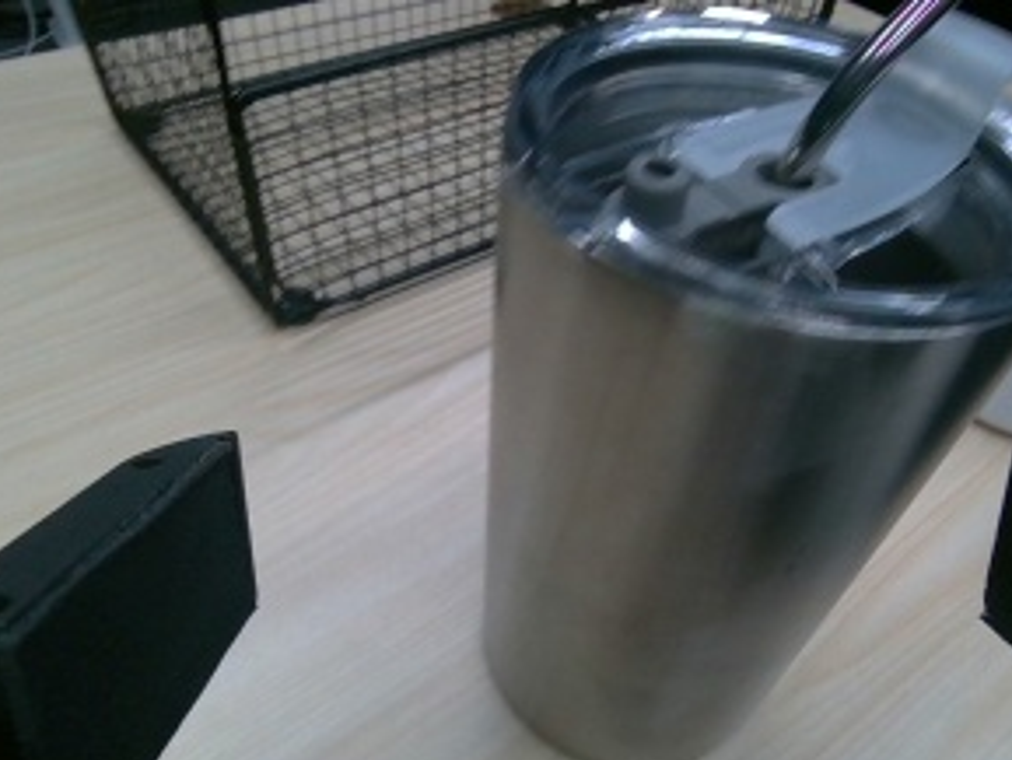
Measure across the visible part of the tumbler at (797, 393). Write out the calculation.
Actual size ≈ 7.9 cm
Opposite edges: (491, 382), (981, 400)
Size in the image = √((981 - 491)² + (400 - 382)²) = 490 px
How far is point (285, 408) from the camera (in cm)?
28.7
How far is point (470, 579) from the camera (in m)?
0.248
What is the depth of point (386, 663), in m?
0.227
